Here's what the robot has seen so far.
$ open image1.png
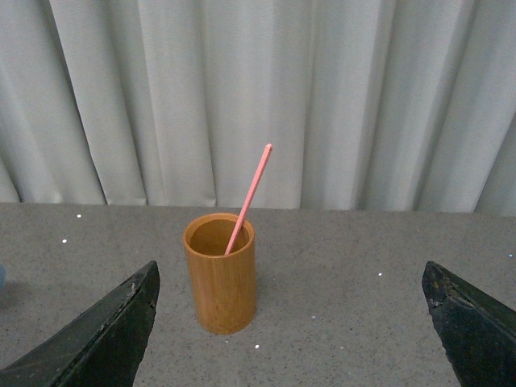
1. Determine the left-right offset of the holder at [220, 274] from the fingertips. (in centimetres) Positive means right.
-4.9
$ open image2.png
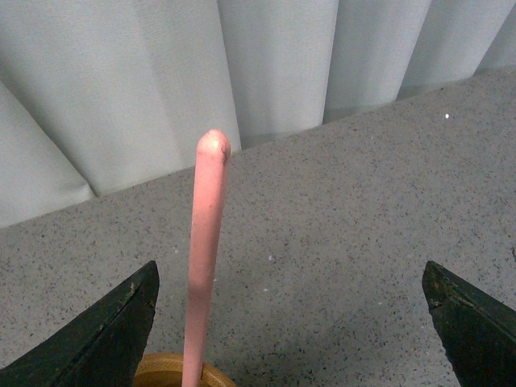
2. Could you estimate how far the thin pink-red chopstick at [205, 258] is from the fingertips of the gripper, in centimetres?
2.5
